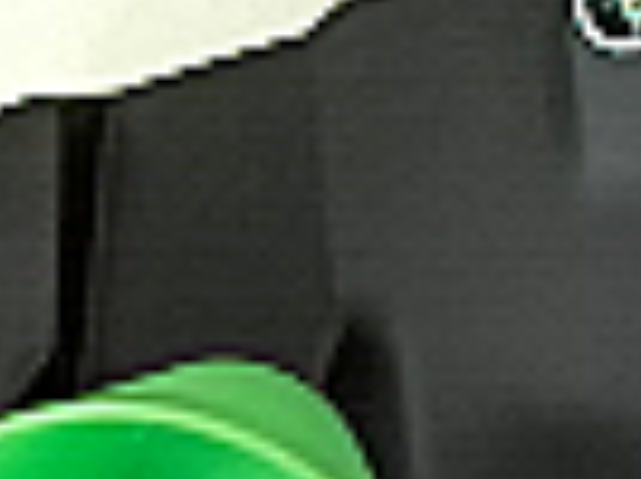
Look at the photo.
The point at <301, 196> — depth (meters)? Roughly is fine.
Depth: 0.52 m.

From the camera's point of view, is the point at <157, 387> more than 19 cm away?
no

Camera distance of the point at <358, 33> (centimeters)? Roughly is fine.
I'd say 49 cm.

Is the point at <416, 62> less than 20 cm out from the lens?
no

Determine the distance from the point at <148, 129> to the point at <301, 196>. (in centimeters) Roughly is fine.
That's roughly 15 cm.

